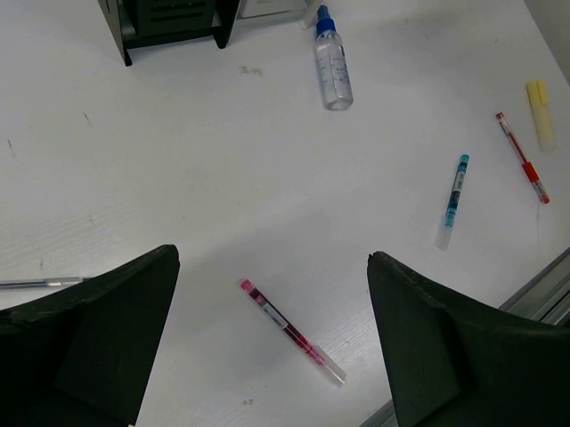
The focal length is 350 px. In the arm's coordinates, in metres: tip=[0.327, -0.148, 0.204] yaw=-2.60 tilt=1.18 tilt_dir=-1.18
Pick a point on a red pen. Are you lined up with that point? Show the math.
Red pen: at (315, 353)
Going straight down, the gripper lands at: (207, 286)
Error right in the picture ≈ 0.109 m
Error up in the picture ≈ -0.061 m
Picture right, in the arm's axes = (cos(yaw), sin(yaw)) = (cos(-2.60), sin(-2.60)) = (-0.857, -0.516)
Picture up, in the arm's axes = (-sin(yaw), cos(yaw)) = (0.516, -0.857)
Move = error right × picture right + error up × picture up = 0.109 × (-0.857, -0.516) + (-0.061) × (0.516, -0.857) = (-0.125, -0.004) m
Goal = tip + move = (0.327, -0.148) + (-0.125, -0.004) = (0.202, -0.152) m
Distance to move = √((-0.125)² + (-0.004)²) = 0.125 m
Lined up (within 0.02 m)? 0.125 ≥ 0.02, so no
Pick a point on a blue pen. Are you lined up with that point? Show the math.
Blue pen: at (461, 169)
Going straight down, the gripper lands at: (207, 286)
Error right in the picture ≈ 0.320 m
Error up in the picture ≈ 0.163 m
Picture right, in the arm's axes = (cos(yaw), sin(yaw)) = (cos(-2.60), sin(-2.60)) = (-0.857, -0.516)
Picture up, in the arm's axes = (-sin(yaw), cos(yaw)) = (0.516, -0.857)
Move = error right × picture right + error up × picture up = 0.320 × (-0.857, -0.516) + 0.163 × (0.516, -0.857) = (-0.190, -0.305) m
Goal = tip + move = (0.327, -0.148) + (-0.190, -0.305) = (0.137, -0.453) m
Distance to move = √((-0.190)² + (-0.305)²) = 0.359 m
Lined up (within 0.02 m)? 0.359 ≥ 0.02, so no
